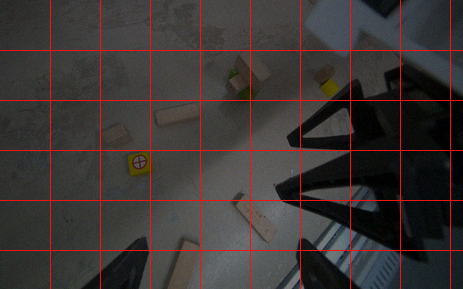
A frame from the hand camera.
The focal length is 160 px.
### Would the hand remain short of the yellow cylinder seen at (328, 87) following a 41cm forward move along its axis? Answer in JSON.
{"answer": false}

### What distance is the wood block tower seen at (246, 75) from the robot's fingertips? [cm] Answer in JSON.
{"answer_cm": 24.9}

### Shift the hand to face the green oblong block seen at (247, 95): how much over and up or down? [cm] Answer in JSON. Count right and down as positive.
{"right_cm": 5.3, "down_cm": -1.7}

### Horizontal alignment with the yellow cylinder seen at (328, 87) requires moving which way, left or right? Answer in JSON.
{"answer": "right"}

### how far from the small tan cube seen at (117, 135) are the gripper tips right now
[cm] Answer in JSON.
{"answer_cm": 22.1}

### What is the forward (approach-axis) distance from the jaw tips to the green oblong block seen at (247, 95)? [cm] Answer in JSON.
{"answer_cm": 25.7}

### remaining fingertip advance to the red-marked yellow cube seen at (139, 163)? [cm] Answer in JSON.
{"answer_cm": 14.6}

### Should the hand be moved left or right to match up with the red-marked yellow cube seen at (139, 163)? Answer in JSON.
{"answer": "left"}

